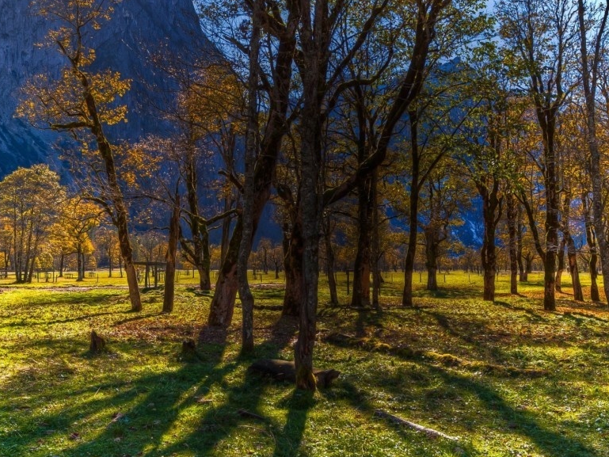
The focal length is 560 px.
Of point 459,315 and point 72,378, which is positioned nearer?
point 72,378

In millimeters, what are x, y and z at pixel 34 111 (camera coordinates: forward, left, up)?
(26946, 13422, 5826)

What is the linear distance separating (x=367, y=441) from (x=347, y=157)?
3301 cm

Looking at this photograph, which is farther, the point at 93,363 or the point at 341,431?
the point at 93,363

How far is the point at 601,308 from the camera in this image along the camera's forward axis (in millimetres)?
32421

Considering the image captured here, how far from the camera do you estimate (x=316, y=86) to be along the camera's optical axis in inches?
516

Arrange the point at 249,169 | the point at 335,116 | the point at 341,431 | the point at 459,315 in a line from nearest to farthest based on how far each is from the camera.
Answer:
the point at 341,431, the point at 249,169, the point at 459,315, the point at 335,116

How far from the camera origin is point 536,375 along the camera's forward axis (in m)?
15.4

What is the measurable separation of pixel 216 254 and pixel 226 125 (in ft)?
141

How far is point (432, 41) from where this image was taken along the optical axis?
86.2ft

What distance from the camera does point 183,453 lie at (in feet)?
29.9

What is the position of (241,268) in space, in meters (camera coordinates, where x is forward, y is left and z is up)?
(16.50, 1.93, -1.19)

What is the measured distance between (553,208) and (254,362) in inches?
806

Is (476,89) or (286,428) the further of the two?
(476,89)

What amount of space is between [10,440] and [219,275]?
1139 centimetres

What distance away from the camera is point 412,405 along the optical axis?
40.9ft

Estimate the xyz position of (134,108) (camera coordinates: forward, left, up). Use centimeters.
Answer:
(2675, 836, 589)

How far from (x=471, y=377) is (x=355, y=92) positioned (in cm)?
1602

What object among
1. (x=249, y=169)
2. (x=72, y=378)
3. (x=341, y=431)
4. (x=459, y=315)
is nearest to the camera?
(x=341, y=431)

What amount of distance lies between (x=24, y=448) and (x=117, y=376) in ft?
16.3

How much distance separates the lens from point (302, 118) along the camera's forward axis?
44.3 feet

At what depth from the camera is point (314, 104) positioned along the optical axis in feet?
43.3

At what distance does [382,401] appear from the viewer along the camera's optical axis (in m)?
12.7
